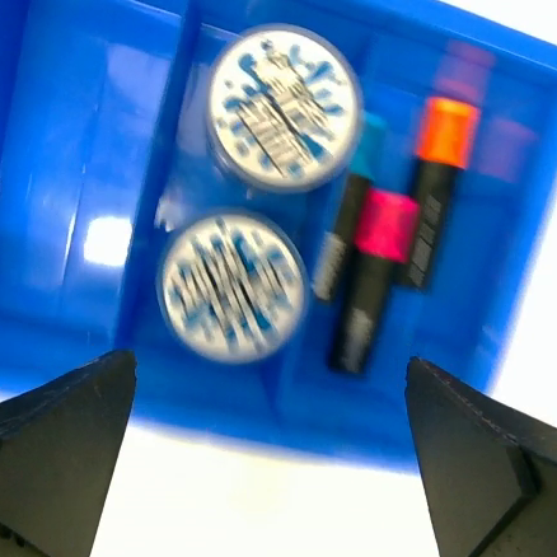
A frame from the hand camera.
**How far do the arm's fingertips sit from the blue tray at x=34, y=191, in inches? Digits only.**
7.1

